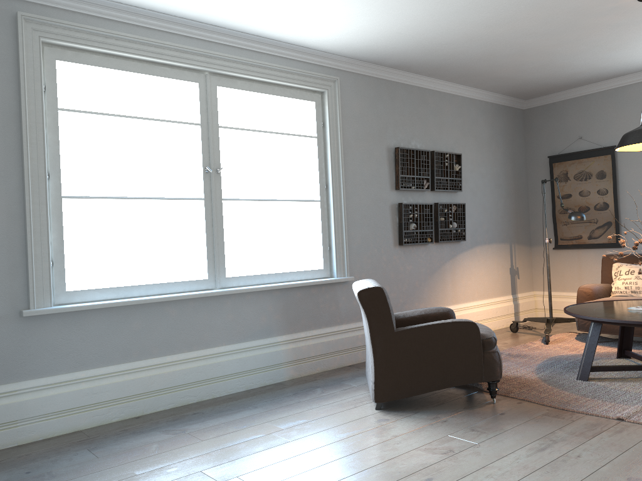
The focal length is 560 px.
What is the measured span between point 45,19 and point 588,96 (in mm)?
5632

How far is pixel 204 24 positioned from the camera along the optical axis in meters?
4.08

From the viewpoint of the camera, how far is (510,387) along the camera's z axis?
388 centimetres

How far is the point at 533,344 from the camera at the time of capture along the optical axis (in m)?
5.23

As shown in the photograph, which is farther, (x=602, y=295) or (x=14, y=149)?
(x=602, y=295)

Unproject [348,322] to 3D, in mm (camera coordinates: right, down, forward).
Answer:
(243, 768, 4962)

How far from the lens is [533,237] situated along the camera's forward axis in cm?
697

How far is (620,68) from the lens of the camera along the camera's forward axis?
575 cm

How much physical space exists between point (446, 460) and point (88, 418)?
2204mm

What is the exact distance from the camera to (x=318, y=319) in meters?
4.74

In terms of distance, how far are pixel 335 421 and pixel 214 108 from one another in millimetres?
2440

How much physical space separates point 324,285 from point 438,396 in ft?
4.74

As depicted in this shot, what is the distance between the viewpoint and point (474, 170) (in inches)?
247

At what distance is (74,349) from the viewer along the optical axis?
3.48 metres

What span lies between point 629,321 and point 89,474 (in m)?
3.27

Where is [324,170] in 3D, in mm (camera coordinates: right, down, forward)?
(30, -586, 4910)

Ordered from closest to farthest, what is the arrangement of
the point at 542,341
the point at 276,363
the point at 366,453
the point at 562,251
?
the point at 366,453
the point at 276,363
the point at 542,341
the point at 562,251

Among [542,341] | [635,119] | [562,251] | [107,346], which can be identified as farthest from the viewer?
[562,251]

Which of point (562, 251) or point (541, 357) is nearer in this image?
point (541, 357)

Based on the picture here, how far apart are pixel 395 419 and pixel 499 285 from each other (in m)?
3.62

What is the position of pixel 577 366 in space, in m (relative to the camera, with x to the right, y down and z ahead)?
(2.00, 1.01, 4.34)

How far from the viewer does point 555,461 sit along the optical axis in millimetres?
2610

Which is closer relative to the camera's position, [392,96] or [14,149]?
[14,149]
